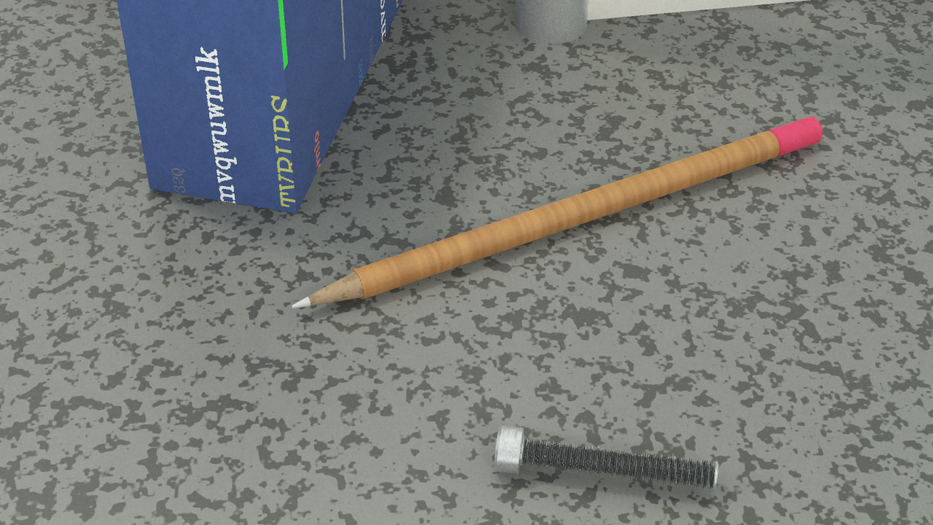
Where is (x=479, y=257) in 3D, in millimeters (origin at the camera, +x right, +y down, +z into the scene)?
(3, -1, 330)

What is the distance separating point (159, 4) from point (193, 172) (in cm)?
4.7

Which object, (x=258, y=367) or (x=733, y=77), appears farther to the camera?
(x=733, y=77)

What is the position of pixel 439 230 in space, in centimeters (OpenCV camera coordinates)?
(-0.7, -0.8, 34.1)

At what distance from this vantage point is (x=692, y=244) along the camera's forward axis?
0.34 m

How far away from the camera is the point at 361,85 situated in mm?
385

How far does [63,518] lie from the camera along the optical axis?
27.7cm

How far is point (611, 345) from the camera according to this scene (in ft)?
1.03

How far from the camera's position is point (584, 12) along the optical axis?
0.40 meters

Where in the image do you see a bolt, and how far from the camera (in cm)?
(591, 459), 28.1 cm

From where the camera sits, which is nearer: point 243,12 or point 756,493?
point 756,493

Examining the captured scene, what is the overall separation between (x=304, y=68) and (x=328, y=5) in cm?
2.0

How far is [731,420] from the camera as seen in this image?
29.8 centimetres

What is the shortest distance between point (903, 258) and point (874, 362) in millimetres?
37

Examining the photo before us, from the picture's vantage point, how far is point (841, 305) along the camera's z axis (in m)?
0.32

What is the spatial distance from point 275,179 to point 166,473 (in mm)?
83

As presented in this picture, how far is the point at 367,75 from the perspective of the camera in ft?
1.27
